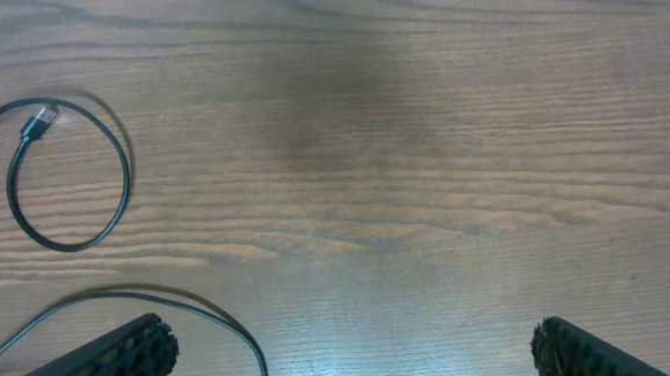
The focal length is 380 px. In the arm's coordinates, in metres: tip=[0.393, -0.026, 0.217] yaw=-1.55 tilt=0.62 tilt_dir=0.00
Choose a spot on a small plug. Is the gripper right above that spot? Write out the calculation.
Small plug: at (38, 122)
Going straight down, the gripper lands at: (348, 290)
Error right in the image ≈ -0.272 m
Error up in the image ≈ 0.141 m
Image right, in the arm's axes = (cos(yaw), sin(yaw)) = (cos(-1.55), sin(-1.55)) = (0.021, -1.000)
Image up, in the arm's axes = (-sin(yaw), cos(yaw)) = (1.000, 0.021)
Move = error right × image right + error up × image up = -0.272 × (0.021, -1.000) + 0.141 × (1.000, 0.021) = (0.135, 0.275) m
Goal = tip + move = (0.393, -0.026) + (0.135, 0.275) = (0.528, 0.249) m
Distance to move = √(0.135² + 0.275²) = 0.306 m
Lined up (within 0.02 m)? 0.306 ≥ 0.02, so no
